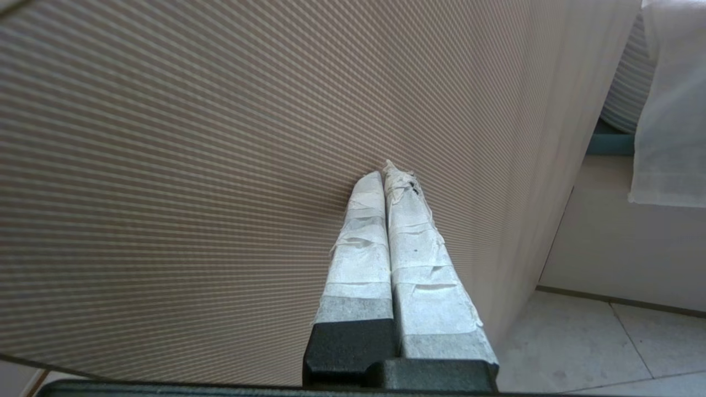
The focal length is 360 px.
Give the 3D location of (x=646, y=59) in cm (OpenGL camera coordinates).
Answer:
(35.7, 17.3, -42.5)

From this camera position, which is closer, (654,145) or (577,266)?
(654,145)

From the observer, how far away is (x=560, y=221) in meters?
0.598

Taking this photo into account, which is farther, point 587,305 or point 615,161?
point 587,305

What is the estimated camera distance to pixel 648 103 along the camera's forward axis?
43.9 centimetres

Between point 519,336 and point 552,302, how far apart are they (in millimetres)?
117

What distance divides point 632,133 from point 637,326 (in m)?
0.519

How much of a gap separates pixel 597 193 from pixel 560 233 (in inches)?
4.89

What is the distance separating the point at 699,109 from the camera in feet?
1.437

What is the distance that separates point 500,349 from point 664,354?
12.88 inches

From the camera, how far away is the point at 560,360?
2.493 feet

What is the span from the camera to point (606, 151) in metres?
0.518

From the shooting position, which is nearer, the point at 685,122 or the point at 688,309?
the point at 685,122

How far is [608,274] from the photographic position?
0.684 meters

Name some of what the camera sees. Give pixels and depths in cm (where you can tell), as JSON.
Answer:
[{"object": "white cloth", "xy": [670, 111], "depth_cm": 44.9}, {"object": "open door", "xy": [220, 166]}]

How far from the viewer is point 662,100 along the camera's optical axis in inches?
17.21

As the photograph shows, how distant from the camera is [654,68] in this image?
1.390 feet

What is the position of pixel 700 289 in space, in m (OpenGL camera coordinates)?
(0.638, -0.165, -0.643)
